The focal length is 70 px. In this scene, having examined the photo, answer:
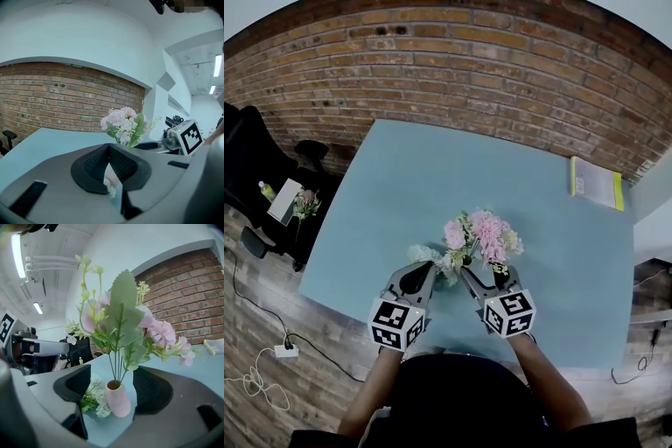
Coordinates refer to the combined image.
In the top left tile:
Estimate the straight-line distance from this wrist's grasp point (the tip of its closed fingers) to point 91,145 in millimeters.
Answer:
409

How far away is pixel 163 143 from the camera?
6.17 inches

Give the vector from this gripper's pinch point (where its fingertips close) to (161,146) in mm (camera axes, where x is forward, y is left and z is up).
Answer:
(25, -127, -36)

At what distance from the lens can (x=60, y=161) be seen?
45 mm

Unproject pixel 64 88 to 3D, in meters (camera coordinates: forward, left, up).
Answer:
(0.530, 0.458, 0.233)

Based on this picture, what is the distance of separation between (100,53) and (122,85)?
44.1 cm

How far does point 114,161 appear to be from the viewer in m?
0.088

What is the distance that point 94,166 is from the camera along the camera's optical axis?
0.068 metres

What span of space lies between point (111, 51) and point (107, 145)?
0.814 metres

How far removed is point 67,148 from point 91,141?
0.658 feet

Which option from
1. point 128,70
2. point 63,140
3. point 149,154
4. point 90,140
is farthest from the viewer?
point 128,70

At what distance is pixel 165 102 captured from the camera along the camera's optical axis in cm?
91.2

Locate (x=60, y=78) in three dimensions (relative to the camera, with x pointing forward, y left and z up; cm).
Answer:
(49.9, 49.9, 32.6)

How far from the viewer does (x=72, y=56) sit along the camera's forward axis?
1.333 feet

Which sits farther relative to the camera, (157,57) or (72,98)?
(157,57)

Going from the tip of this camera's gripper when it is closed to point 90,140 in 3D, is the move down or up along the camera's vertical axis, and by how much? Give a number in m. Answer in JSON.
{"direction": "down", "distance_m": 0.187}

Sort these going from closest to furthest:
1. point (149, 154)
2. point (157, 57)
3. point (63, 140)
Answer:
point (149, 154) < point (63, 140) < point (157, 57)

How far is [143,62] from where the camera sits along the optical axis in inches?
28.66

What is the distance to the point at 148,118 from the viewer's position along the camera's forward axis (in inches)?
34.26

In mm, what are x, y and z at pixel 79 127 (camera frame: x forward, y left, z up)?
(631, 332, -163)

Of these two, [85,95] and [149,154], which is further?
[85,95]

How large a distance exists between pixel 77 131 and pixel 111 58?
0.815 m

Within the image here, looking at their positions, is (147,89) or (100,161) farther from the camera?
(147,89)

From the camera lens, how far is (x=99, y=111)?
704mm

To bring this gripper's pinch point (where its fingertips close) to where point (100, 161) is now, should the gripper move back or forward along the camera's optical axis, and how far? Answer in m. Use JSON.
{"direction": "back", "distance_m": 0.030}

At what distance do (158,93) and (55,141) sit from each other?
1241 millimetres

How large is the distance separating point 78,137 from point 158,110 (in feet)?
3.412
